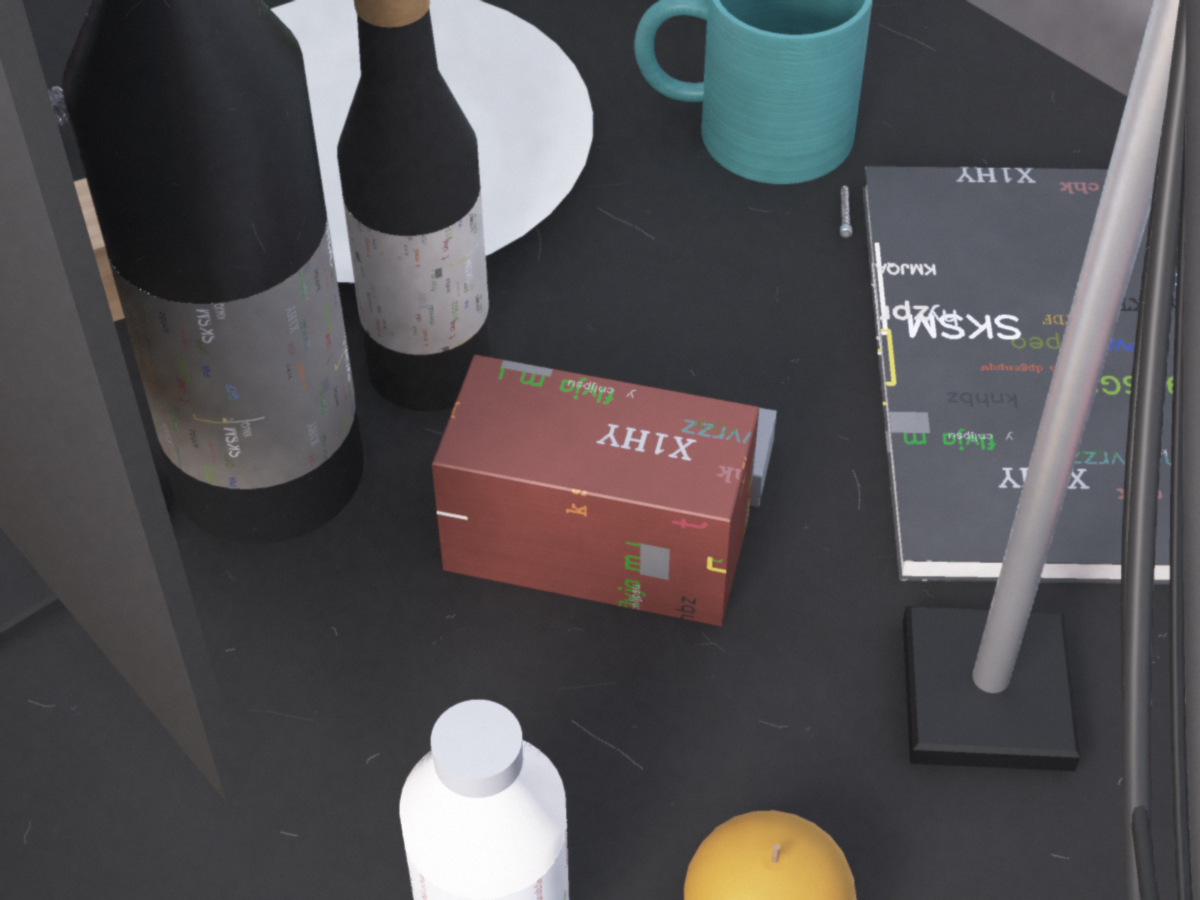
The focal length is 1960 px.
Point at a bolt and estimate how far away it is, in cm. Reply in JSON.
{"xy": [845, 213], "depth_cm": 99.6}
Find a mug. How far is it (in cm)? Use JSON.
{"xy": [770, 81], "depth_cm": 96.6}
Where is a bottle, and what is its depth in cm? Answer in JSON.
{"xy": [484, 812], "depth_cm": 64.9}
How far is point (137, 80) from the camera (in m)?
0.681
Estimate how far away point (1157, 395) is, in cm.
55.4
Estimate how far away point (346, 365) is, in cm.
84.0
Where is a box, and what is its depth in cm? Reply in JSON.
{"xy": [595, 488], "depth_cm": 79.4}
